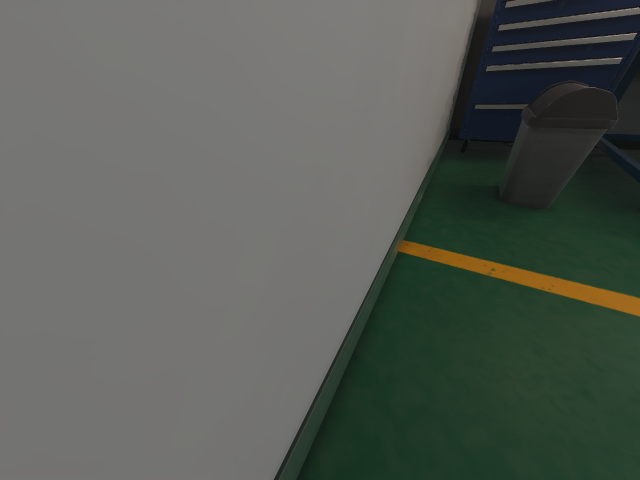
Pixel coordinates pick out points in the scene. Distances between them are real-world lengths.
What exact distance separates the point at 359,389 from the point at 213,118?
2.022ft

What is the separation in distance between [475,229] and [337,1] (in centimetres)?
107.0

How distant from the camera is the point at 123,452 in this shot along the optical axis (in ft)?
0.429

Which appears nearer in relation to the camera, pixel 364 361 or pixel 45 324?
pixel 45 324

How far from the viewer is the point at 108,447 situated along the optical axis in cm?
12.3

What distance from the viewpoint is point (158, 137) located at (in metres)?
0.106

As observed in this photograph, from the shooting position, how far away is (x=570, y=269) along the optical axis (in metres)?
0.794

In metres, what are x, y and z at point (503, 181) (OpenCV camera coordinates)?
(0.987, -0.315, 1.223)

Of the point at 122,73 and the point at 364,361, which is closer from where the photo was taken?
the point at 122,73

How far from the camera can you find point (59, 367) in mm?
96

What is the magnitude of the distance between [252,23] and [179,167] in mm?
96

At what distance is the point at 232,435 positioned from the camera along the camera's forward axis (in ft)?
0.742

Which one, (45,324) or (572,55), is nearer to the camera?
(45,324)

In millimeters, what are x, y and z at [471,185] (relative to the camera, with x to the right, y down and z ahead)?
(902, -324, 1353)

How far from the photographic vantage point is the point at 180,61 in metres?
0.106

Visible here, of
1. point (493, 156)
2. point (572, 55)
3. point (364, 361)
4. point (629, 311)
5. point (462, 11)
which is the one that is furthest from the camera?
point (493, 156)

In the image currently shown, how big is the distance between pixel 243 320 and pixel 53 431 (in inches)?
4.31

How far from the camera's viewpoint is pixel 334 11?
7.75 inches

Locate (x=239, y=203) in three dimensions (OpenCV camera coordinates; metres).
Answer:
(-0.056, -0.026, 0.159)

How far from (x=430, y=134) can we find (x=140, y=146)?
45.05 inches

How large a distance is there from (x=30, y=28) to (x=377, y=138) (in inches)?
14.98

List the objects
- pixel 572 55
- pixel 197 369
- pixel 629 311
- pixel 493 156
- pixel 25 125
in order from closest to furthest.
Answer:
1. pixel 25 125
2. pixel 197 369
3. pixel 629 311
4. pixel 572 55
5. pixel 493 156

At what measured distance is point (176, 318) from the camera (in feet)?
0.455
